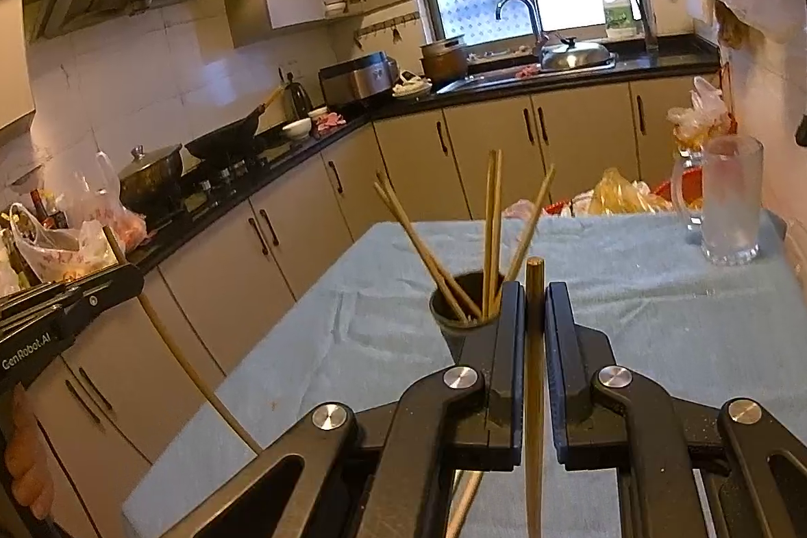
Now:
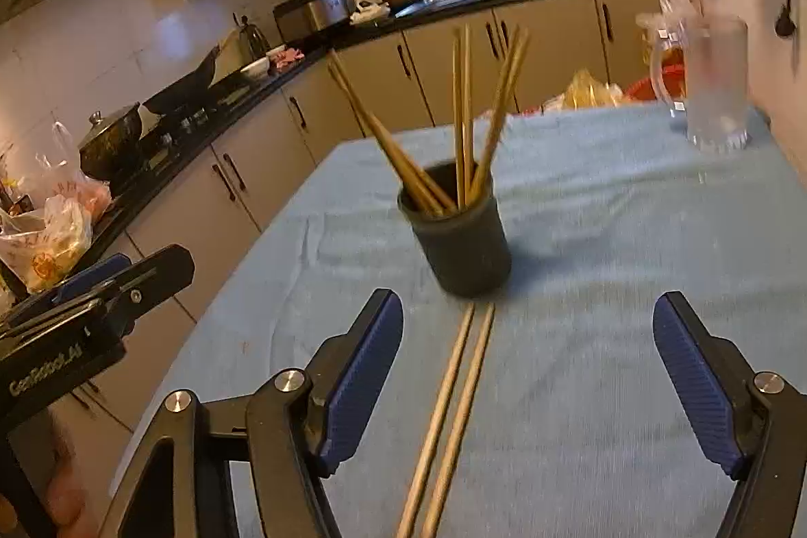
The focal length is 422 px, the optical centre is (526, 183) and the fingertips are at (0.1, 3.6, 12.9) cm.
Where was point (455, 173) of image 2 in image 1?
[482, 286]
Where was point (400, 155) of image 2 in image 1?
[433, 262]
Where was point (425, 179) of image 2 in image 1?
[454, 287]
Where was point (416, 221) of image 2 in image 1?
[444, 325]
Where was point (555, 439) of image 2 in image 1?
[547, 519]
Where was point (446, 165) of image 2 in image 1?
[474, 274]
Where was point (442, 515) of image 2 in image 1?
out of view
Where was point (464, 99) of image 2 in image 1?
[494, 217]
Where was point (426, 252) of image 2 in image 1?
[450, 347]
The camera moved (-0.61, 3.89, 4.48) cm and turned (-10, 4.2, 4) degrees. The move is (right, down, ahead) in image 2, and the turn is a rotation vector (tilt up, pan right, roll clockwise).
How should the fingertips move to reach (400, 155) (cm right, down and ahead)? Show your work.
Match in image 1: (433, 262)
Lens distortion: too large to triangulate
Depth ≈ 35.4 cm
Right of the camera ≈ -10.9 cm
Down from the camera ≈ -2.4 cm
From the fingertips = (right, down, depth) - fingertips = (-10.9, -2.4, 35.4) - (0.1, 3.6, 12.9) = (-11.0, -6.0, 22.5) cm
Would closing now pinch that exact spot? no
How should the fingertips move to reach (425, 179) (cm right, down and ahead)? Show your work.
Match in image 1: (454, 287)
Lens distortion: too large to triangulate
Depth ≈ 36.6 cm
Right of the camera ≈ -9.0 cm
Down from the camera ≈ -0.4 cm
From the fingertips = (right, down, depth) - fingertips = (-9.0, -0.4, 36.6) - (0.1, 3.6, 12.9) = (-9.1, -4.0, 23.7) cm
Would closing now pinch that exact spot? no
